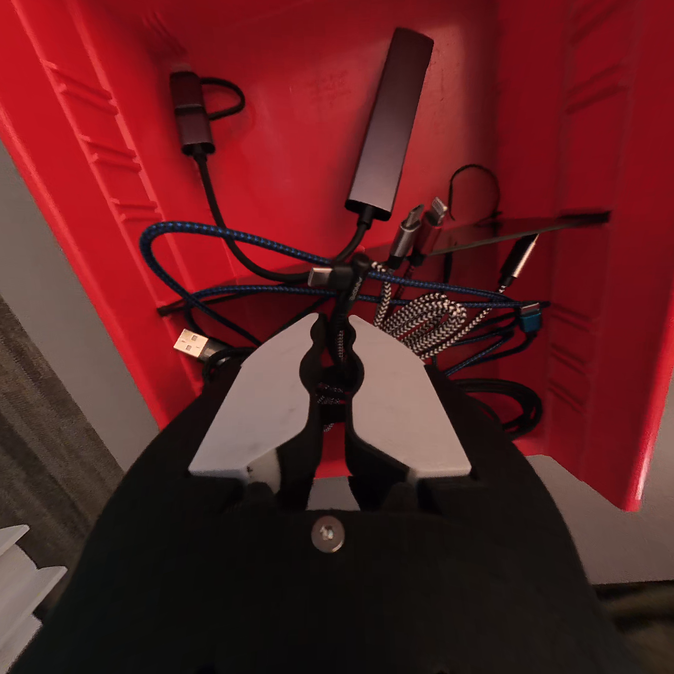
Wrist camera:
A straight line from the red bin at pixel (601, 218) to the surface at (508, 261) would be 1.4 inches long.
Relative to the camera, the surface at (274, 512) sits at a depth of 2.1 inches.
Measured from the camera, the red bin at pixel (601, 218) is 4.4 inches away.
